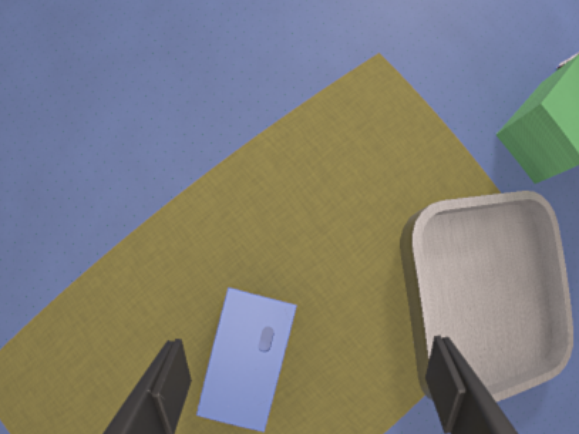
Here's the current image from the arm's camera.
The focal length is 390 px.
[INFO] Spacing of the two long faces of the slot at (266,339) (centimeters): 0.7
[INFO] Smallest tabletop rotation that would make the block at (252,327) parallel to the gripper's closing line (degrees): 75
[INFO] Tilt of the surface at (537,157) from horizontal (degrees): 90
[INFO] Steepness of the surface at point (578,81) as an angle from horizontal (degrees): 0
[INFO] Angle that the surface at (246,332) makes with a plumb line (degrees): 90
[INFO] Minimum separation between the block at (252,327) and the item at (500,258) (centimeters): 7.7
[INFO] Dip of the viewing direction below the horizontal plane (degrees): 78
